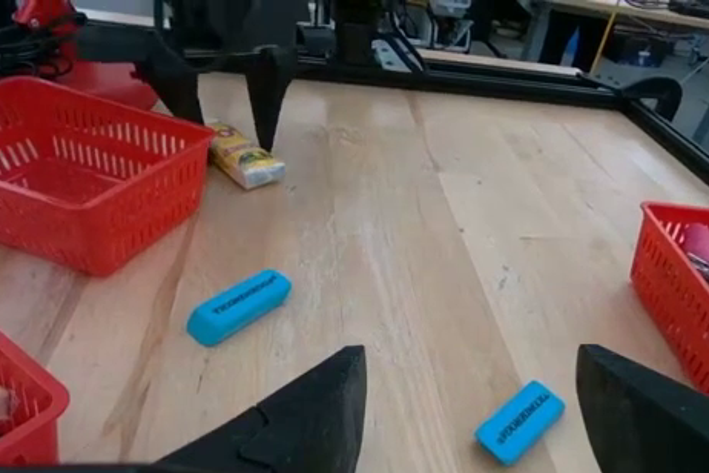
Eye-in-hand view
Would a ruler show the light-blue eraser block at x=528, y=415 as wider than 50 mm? nope
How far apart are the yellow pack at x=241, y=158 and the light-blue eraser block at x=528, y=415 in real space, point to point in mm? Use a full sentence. The distance separating the yellow pack at x=241, y=158 and the light-blue eraser block at x=528, y=415 is roughly 282 mm.
